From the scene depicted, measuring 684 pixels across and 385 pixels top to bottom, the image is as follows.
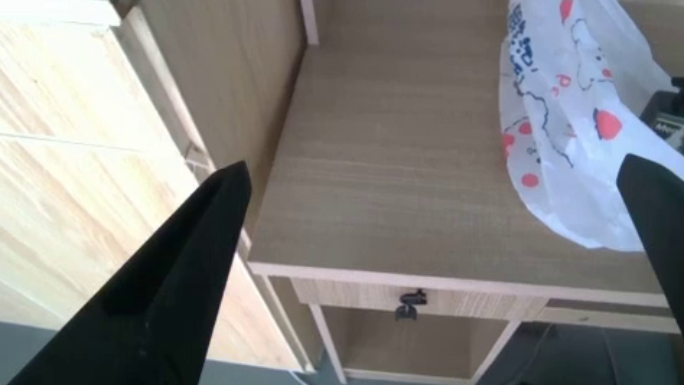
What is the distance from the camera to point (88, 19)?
0.303 meters

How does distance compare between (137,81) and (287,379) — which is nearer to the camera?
(137,81)

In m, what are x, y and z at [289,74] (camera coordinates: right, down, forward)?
(-0.066, -0.150, 0.617)

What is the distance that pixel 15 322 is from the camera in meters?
1.242

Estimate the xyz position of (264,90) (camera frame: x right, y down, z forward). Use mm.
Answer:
(-85, -114, 544)

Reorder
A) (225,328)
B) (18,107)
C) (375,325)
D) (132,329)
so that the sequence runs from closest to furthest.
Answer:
(132,329) → (18,107) → (225,328) → (375,325)

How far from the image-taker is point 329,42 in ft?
2.118

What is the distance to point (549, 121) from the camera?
447 mm

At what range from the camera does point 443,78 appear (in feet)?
1.963

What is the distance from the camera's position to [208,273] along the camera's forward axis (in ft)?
0.348

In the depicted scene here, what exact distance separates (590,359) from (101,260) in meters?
1.006

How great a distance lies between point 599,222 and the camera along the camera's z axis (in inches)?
16.47

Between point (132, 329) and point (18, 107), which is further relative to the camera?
point (18, 107)

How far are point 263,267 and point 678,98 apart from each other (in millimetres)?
424

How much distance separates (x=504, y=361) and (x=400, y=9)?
31.55 inches

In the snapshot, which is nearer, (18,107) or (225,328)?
(18,107)

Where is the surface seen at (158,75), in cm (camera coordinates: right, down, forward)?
(-13.1, -8.4, 35.7)

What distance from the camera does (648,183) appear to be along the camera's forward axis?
10.6cm

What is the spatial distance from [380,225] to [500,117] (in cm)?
18.5

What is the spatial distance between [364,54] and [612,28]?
303 millimetres

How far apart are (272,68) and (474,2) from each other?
1.075ft

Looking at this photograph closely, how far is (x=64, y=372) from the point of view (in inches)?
2.95

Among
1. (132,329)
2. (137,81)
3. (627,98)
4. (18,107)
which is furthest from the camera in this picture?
(627,98)
